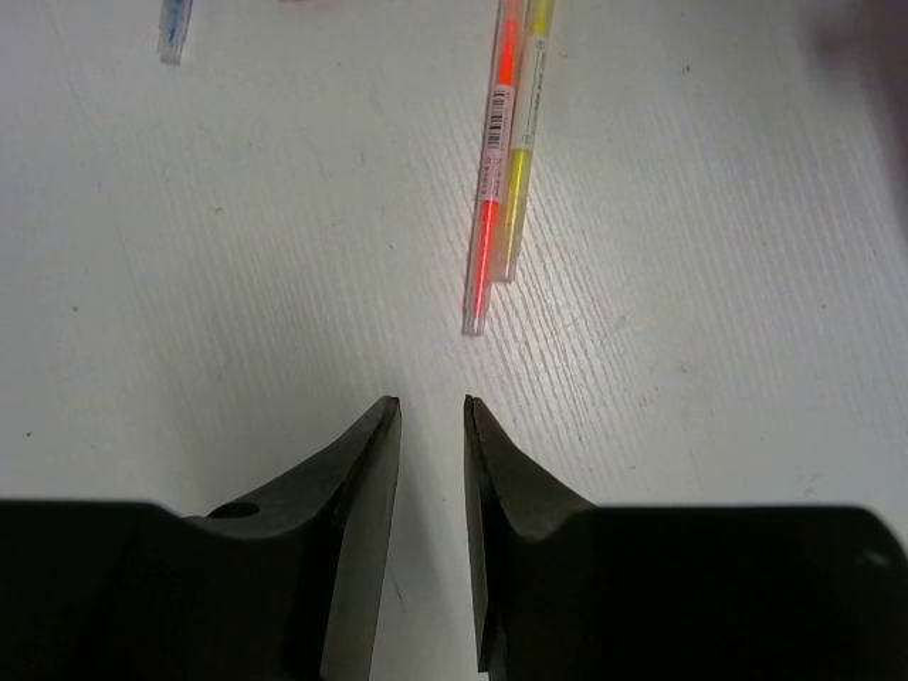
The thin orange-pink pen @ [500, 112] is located 13.9 centimetres from the end effector's fingertips.
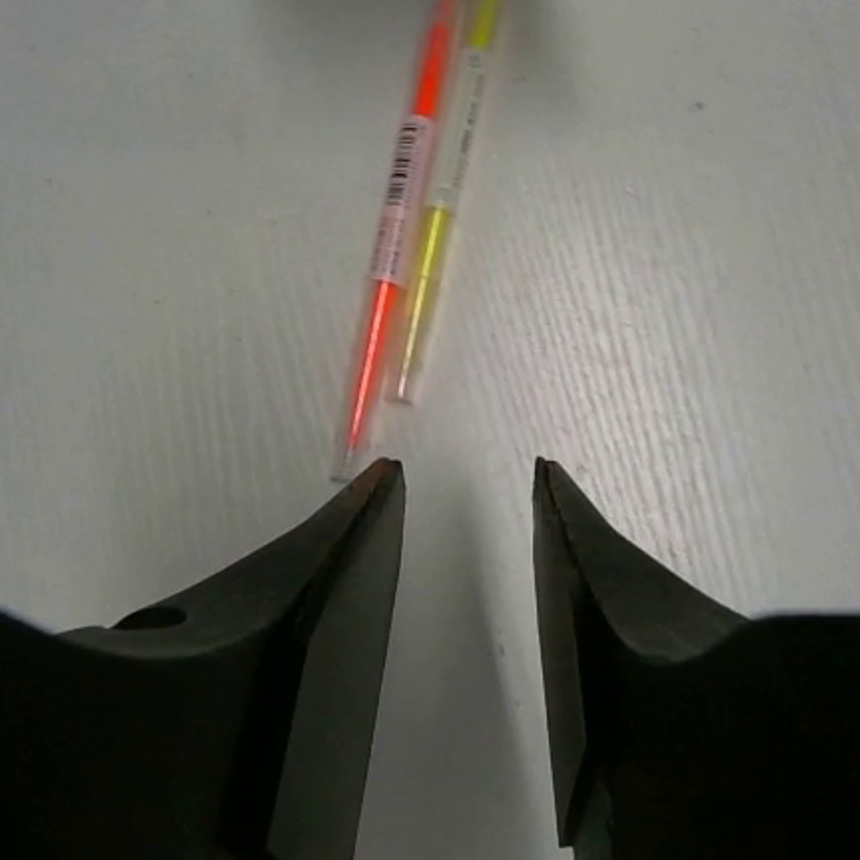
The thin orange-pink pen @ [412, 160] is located 11.1 centimetres from the end effector's fingertips.
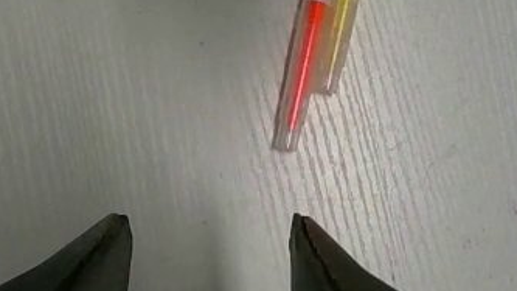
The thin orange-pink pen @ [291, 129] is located 7.8 centimetres from the end effector's fingertips.
